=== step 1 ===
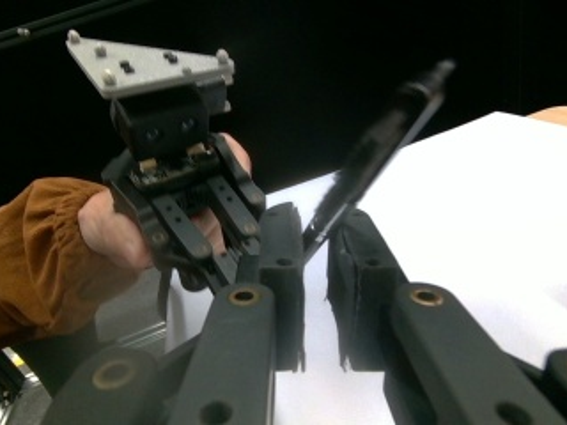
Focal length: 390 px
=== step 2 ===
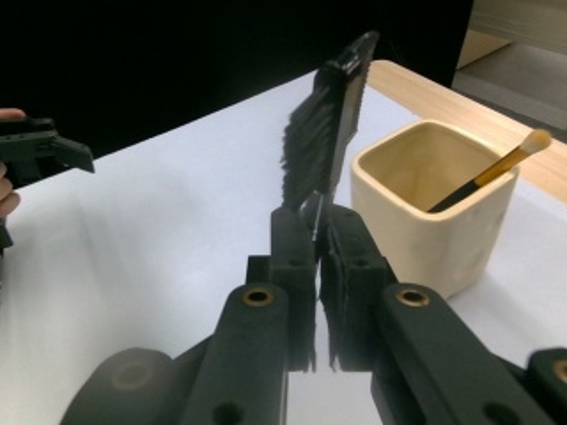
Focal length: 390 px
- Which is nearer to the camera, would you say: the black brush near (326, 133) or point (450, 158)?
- the black brush near (326, 133)
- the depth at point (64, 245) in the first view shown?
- 27.4 centimetres
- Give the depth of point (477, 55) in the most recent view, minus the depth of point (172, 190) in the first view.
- 155.7 centimetres
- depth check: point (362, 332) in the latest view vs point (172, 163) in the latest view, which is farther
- point (172, 163) in the latest view
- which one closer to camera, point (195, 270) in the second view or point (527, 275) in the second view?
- point (527, 275) in the second view
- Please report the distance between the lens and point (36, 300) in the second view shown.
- 36.0 centimetres
